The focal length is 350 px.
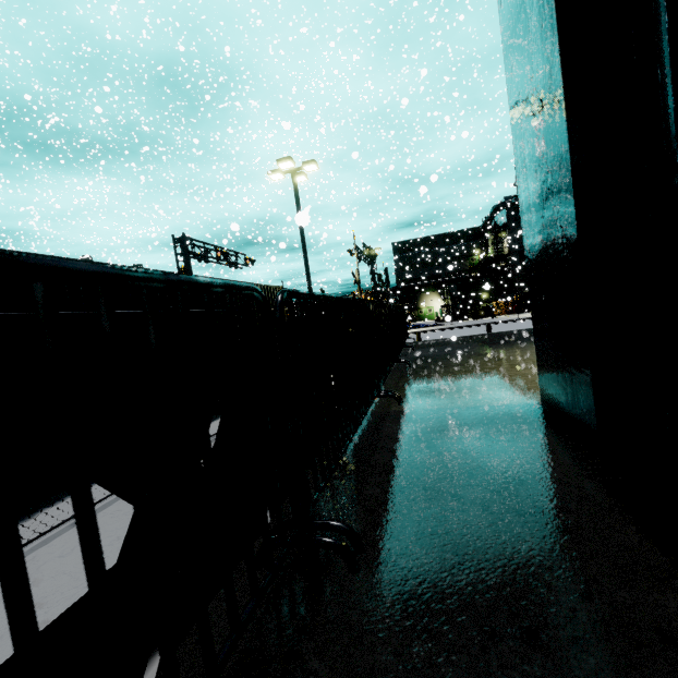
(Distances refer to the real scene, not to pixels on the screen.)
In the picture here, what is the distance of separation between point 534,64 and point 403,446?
7.49 ft

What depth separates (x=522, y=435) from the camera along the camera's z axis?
2080mm

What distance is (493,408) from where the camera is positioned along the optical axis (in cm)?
267

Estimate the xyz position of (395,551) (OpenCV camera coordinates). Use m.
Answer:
(0.20, 0.75, 1.23)

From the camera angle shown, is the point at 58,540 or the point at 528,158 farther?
the point at 58,540

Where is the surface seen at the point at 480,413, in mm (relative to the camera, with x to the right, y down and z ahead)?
(1049, 556, 2588)

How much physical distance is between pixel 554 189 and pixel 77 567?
5.82 meters

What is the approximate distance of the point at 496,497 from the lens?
1472mm

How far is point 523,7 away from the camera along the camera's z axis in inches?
77.1

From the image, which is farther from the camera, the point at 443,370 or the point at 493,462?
the point at 443,370

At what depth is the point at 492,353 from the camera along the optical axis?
17.4 ft

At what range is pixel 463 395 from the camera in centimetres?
317

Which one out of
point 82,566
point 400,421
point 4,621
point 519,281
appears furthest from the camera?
point 519,281

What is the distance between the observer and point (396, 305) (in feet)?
20.4

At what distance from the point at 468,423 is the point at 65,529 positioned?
5855 mm

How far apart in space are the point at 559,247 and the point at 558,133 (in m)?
0.56

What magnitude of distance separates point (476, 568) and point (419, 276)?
65.4 m

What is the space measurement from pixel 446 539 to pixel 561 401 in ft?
4.45

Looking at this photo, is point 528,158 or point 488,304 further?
point 488,304

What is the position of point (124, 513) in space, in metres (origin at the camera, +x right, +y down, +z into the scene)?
(-3.19, 2.61, 5.21)

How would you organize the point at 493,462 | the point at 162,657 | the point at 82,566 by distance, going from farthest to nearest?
the point at 82,566
the point at 493,462
the point at 162,657

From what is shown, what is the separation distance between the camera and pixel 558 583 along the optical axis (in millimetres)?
998

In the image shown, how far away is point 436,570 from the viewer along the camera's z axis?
3.65ft
